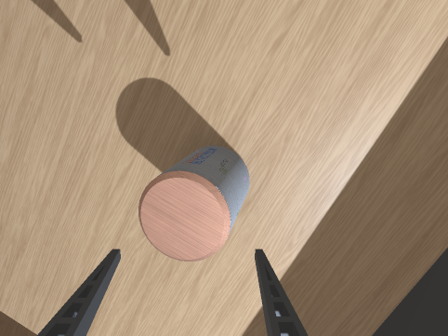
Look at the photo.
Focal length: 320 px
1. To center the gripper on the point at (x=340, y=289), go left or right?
Should be right.
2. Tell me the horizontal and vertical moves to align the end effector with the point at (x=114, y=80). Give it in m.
Approximately 0.095 m left and 0.071 m up.
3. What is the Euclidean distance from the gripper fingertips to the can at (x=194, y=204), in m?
0.074 m, roughly.
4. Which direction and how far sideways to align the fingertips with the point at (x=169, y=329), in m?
0.048 m left, approximately.
